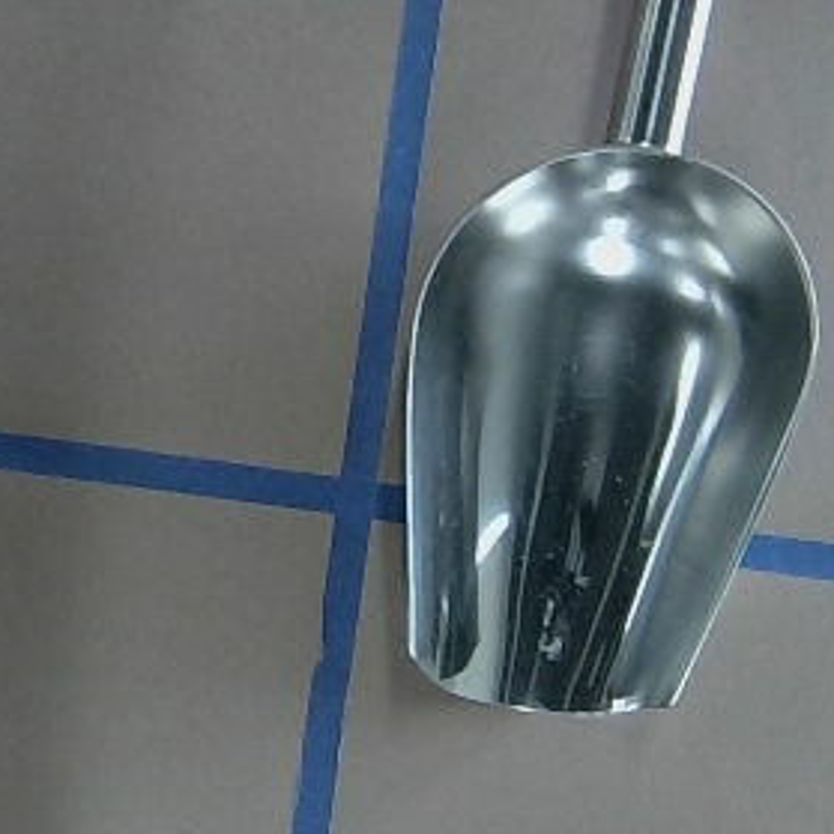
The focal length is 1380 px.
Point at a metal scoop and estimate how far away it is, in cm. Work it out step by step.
Pixel: (614, 348)
Edges: (505, 186), (815, 305)
Span in the image = √((815 - 505)² + (305 - 186)²) = 332 px
Actual span ≈ 8.2 cm
Distance = focal length · actual span / span in the image = 1380 · 8.2 / 332 = 34.1 cm
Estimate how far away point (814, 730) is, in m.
0.377
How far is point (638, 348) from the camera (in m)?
0.345
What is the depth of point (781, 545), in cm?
37.8
